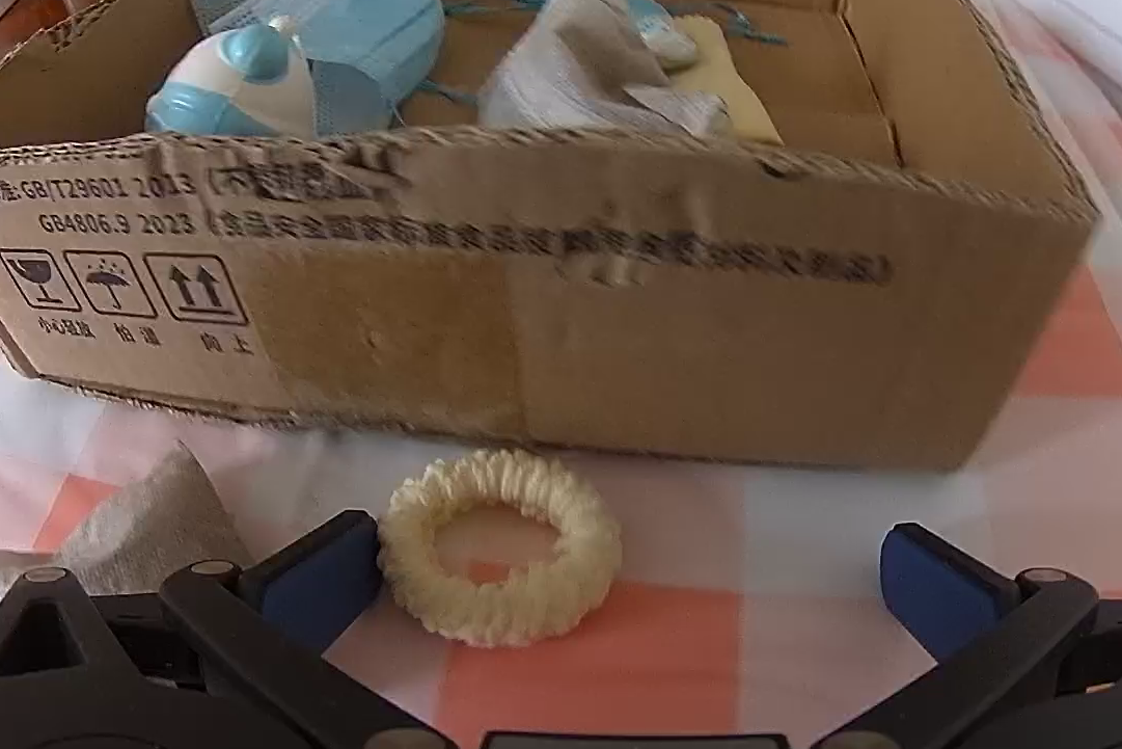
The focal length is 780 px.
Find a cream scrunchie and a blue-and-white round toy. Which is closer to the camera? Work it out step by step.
Cream scrunchie: at (537, 602), depth ≈ 13.2 cm
Blue-and-white round toy: at (243, 81), depth ≈ 16.0 cm
Compare the depths: 13.2 < 16.0
Answer: cream scrunchie
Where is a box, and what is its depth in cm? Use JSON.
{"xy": [848, 292], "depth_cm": 12.1}
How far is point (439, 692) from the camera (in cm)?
12.7
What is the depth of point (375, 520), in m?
0.138
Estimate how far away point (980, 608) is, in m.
0.106
